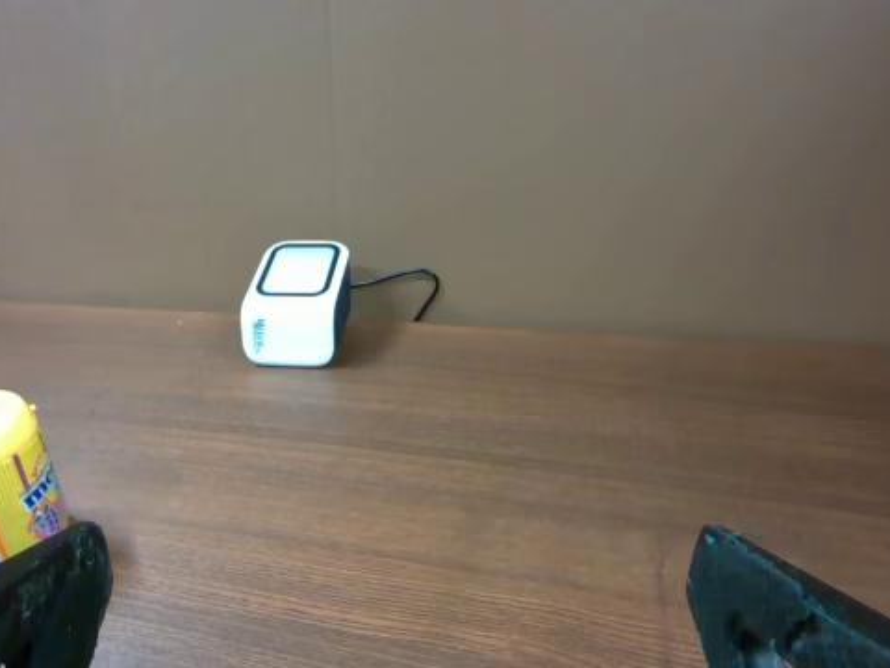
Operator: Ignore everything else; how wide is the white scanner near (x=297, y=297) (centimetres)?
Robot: 10.0 centimetres
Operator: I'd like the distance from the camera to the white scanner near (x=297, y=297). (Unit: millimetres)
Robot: 557 millimetres
